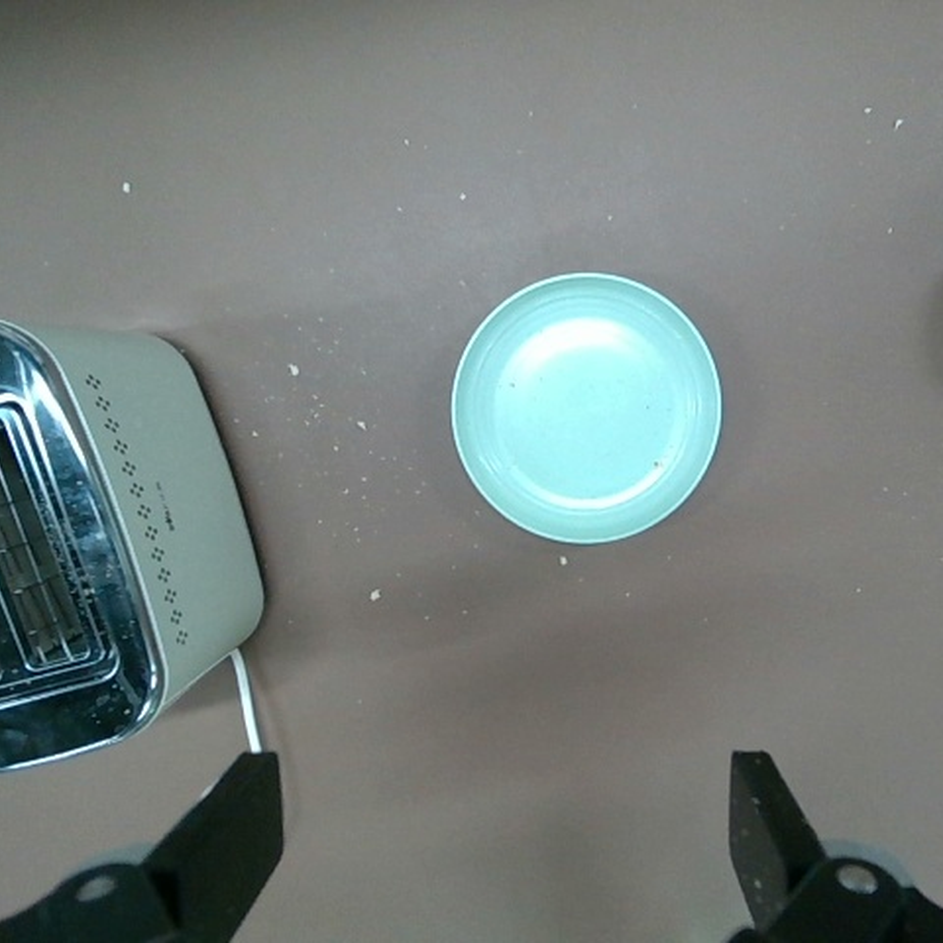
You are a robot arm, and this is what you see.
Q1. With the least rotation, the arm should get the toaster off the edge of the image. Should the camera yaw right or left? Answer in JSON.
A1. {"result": "right"}

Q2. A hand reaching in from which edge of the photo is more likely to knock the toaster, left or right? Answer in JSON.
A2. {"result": "left"}

